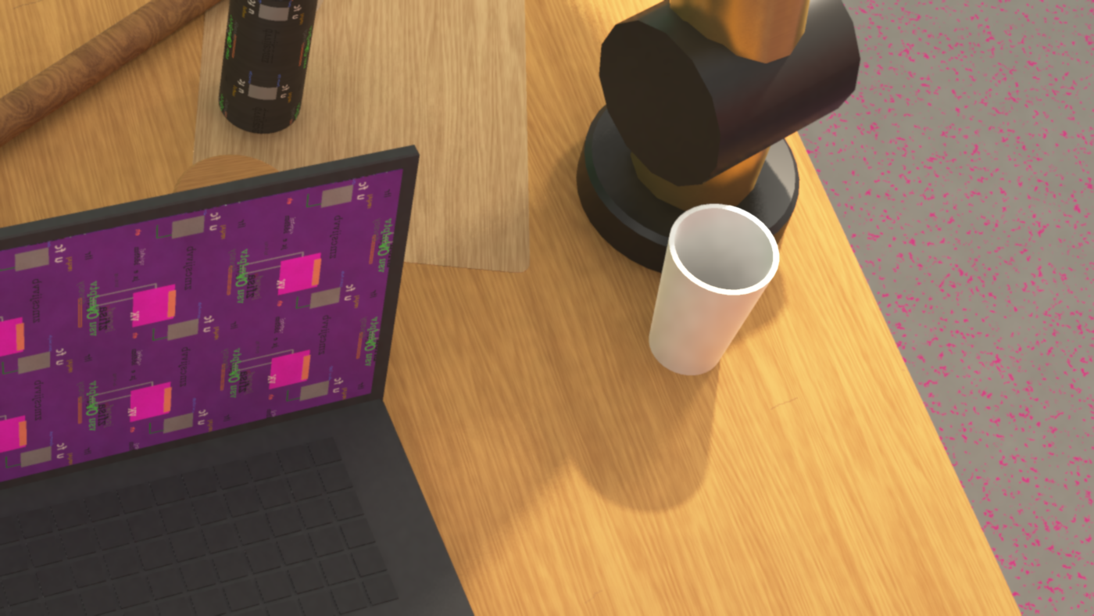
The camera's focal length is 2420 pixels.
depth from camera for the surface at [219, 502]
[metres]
The camera is 1.37 m from the surface at [219, 502].
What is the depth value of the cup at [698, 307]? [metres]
Approximately 1.44 m.
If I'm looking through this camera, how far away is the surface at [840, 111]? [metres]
2.65 m, roughly.
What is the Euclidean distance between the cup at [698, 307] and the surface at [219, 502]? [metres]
Somewhere around 0.30 m.
